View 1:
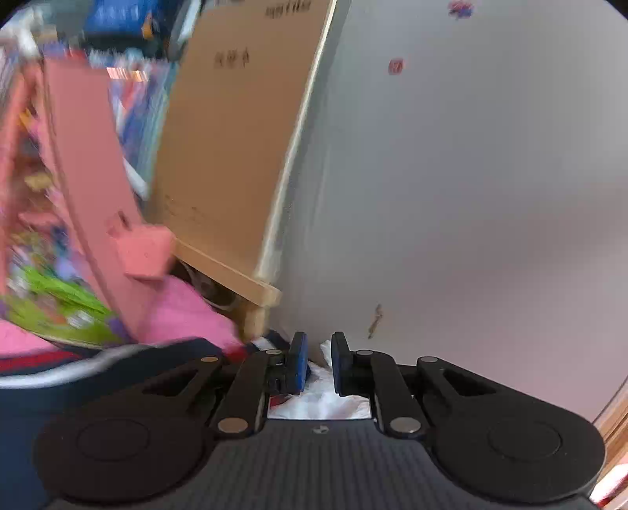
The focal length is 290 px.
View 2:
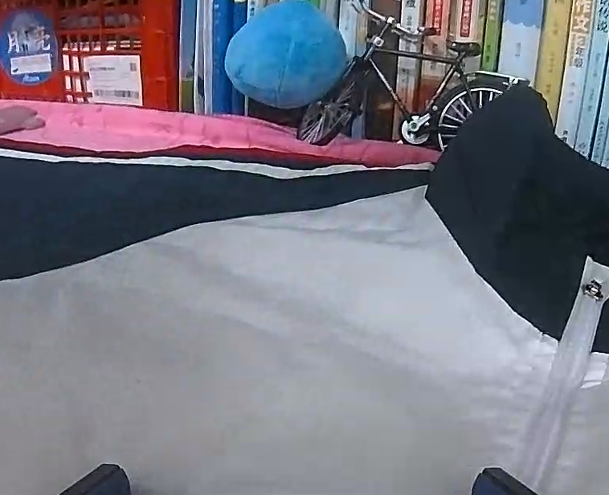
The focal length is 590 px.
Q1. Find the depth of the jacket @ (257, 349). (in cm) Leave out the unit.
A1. 19.2

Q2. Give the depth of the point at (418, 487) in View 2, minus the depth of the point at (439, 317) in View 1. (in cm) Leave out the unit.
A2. -4.3

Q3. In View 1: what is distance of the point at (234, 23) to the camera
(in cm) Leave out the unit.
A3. 21.2

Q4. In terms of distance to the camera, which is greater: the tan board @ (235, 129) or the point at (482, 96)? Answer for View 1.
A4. tan board @ (235, 129)

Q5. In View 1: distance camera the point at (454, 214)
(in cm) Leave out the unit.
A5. 17.1

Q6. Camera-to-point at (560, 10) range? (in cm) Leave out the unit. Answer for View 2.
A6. 35.2

